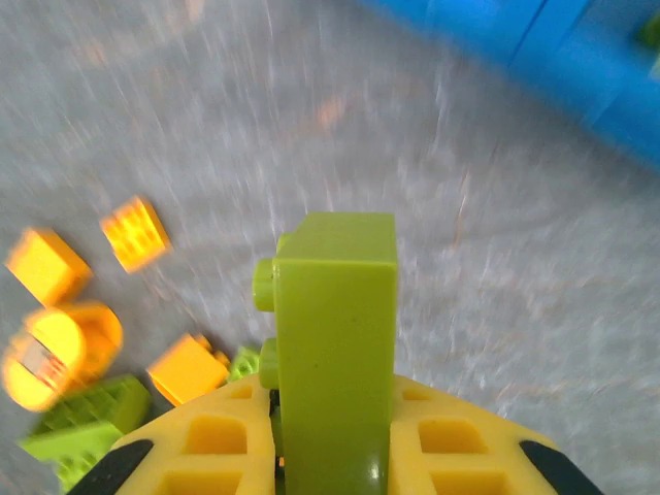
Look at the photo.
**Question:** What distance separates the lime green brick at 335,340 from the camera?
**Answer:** 6.5cm.

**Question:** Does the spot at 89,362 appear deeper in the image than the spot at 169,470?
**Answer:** Yes.

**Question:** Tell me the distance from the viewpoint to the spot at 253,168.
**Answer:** The spot at 253,168 sits about 23.7cm away.

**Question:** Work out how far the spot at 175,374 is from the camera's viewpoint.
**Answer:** It's roughly 21.8cm from the lens.

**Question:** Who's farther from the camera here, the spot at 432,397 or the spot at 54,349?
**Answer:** The spot at 54,349 is further.

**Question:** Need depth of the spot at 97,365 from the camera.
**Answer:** 24.8cm from the camera.

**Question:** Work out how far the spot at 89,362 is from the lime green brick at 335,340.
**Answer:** They're about 23.2cm apart.

